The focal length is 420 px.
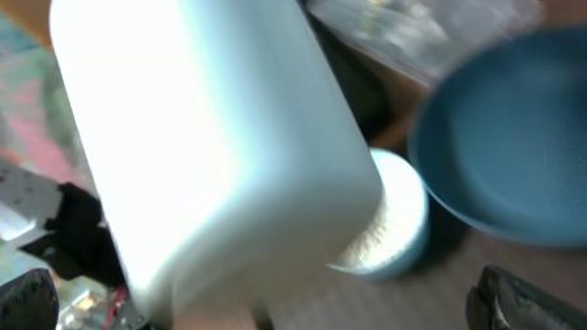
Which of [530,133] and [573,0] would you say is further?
[573,0]

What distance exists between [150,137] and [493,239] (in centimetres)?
33.8

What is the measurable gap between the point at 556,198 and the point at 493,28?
8.47 inches

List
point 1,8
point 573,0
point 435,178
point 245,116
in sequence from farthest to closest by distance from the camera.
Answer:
point 1,8 > point 573,0 > point 435,178 > point 245,116

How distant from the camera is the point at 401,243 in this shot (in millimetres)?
348

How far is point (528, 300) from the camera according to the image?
82 mm

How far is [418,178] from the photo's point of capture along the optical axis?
367mm

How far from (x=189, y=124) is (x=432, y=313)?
1.062 feet

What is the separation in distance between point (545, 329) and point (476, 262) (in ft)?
0.984

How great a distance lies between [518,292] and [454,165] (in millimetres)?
332

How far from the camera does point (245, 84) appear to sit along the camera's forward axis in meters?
0.087

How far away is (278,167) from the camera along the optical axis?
8.1cm

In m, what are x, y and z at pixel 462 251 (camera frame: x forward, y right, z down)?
(0.366, 0.139, 0.071)

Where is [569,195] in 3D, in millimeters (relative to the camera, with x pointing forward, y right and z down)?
(343, 211, 23)

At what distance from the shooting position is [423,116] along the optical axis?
1.316 ft

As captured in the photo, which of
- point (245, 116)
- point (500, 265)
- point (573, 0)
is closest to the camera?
point (245, 116)

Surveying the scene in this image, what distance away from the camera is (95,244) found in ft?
1.587

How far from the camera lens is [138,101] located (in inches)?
3.51

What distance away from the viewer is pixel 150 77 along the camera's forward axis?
89mm

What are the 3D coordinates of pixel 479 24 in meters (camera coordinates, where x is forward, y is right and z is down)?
(0.485, 0.207, -0.158)

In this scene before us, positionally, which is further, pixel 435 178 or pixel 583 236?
pixel 435 178

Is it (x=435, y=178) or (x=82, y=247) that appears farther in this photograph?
(x=82, y=247)

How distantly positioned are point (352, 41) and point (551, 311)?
21.39 inches
